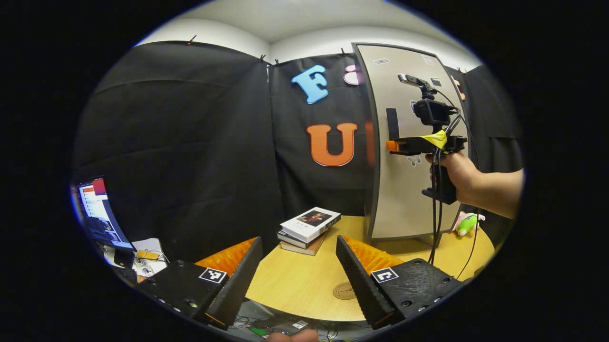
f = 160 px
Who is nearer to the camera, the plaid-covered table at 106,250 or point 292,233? Not in view.
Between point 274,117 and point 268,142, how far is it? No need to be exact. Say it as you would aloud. Twenty-one centimetres.
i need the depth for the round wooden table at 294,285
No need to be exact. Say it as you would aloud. Thirty-seven centimetres.
